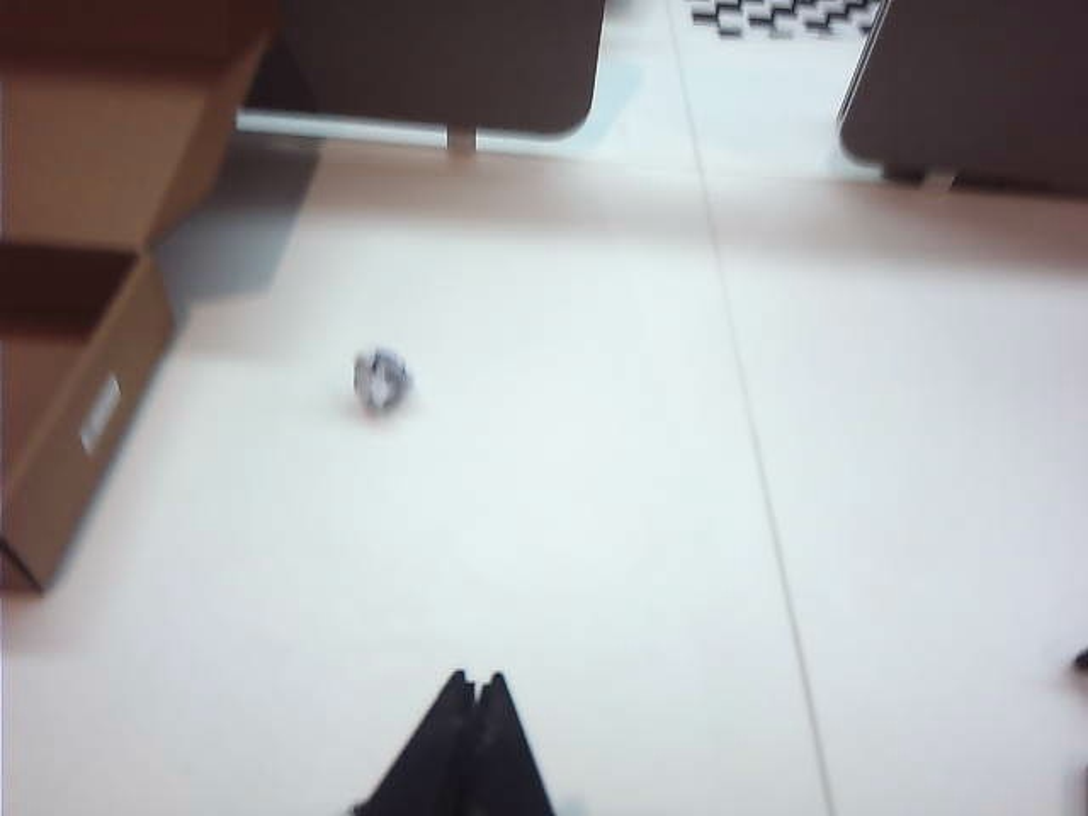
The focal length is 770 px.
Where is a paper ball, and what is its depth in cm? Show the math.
Position in the image: (379, 379)
Opposite edges: (382, 347), (382, 413)
Apparent size = 413 - 347 = 66 px
Physical size ≈ 3.9 cm
Depth = focal length × physical size / apparent size = 770 × 3.9 / 66 = 45.5 cm
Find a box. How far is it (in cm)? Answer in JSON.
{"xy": [79, 425], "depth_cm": 37.1}
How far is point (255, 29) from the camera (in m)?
0.518
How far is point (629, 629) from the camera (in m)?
0.376
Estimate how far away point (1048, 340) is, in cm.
54.8
